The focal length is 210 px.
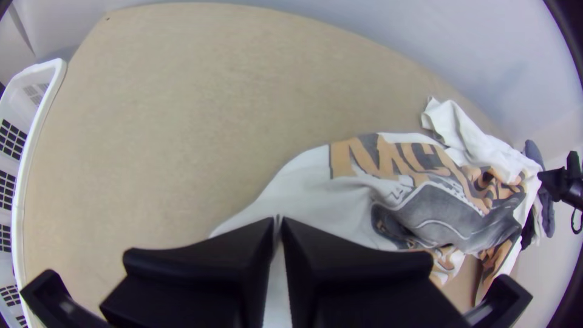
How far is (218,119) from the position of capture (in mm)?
186

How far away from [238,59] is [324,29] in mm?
145

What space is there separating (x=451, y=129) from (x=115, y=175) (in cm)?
43.5

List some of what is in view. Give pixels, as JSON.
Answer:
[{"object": "white cloth", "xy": [303, 194]}]

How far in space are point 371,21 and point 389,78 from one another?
113 millimetres

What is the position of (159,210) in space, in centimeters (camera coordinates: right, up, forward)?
(-9.9, -3.6, 15.5)

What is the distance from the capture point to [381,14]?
9.46 inches

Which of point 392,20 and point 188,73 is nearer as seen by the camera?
point 188,73

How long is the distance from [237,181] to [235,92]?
90 millimetres

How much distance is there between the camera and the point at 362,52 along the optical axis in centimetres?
25.3

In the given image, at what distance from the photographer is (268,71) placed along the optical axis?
0.210m

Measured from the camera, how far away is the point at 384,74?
0.820 feet

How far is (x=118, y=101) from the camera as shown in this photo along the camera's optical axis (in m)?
0.170

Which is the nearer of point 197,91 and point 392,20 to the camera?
point 197,91

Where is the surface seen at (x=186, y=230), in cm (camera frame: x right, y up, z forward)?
(-7.5, -5.1, 15.6)

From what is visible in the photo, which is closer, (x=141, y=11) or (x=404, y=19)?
(x=141, y=11)

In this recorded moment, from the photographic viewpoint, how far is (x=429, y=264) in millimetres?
37

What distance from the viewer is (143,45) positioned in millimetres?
192
